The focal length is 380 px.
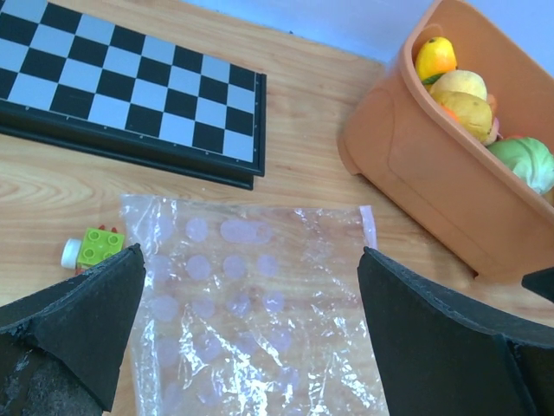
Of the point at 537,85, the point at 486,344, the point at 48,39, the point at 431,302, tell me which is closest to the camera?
the point at 486,344

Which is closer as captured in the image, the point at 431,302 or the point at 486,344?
the point at 486,344

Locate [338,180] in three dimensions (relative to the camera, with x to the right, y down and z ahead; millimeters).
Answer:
(85, -38, 528)

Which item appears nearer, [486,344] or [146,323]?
[486,344]

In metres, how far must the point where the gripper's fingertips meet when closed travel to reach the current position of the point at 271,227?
0.299

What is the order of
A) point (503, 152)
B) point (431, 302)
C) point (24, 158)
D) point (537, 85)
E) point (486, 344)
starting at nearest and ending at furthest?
point (486, 344), point (431, 302), point (24, 158), point (503, 152), point (537, 85)

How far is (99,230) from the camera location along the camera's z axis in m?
0.336

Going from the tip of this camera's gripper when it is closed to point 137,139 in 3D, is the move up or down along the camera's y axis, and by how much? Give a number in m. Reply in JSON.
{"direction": "up", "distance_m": 0.088}

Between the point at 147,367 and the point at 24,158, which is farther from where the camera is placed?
the point at 24,158

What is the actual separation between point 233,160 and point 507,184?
0.296 meters

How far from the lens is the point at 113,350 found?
0.114 meters

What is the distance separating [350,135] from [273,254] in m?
0.199

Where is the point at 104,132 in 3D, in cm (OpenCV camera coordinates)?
(-17.3, -7.6, 36.3)

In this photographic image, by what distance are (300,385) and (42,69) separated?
413 mm

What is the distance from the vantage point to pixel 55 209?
347 mm

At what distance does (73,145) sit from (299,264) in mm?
279

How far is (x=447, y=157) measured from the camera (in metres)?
0.431

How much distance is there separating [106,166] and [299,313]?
0.864 feet

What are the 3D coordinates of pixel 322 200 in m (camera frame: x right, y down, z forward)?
(0.059, -0.010, 0.501)

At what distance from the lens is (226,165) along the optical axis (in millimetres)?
413

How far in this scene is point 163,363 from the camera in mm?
334

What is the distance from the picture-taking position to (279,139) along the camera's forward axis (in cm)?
51.2

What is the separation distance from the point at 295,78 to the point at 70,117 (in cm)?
34.1

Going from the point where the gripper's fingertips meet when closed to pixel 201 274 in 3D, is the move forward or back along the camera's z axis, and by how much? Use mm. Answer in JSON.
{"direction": "forward", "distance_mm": 236}

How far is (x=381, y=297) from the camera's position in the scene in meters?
0.125

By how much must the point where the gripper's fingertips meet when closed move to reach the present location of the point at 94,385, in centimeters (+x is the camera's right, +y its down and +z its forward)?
(-4.0, 3.0, -4.9)

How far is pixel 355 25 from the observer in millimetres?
655
